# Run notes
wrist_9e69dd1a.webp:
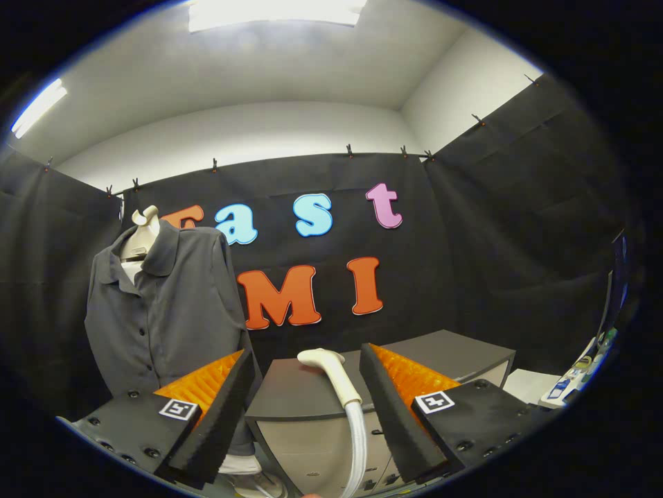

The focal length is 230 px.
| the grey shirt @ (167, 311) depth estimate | 37 cm. |
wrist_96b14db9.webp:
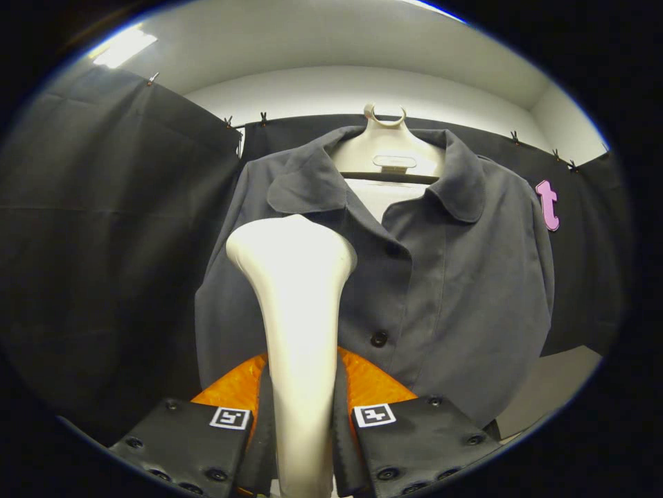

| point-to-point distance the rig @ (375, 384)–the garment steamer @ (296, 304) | 6 cm. |
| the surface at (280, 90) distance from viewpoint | 138 cm. |
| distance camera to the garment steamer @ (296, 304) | 11 cm. |
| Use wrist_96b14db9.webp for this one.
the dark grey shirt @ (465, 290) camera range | 19 cm. |
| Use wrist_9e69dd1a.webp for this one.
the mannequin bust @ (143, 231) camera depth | 43 cm. |
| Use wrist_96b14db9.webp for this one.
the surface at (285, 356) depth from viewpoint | 10 cm. |
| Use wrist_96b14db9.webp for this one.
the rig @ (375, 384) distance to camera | 9 cm. |
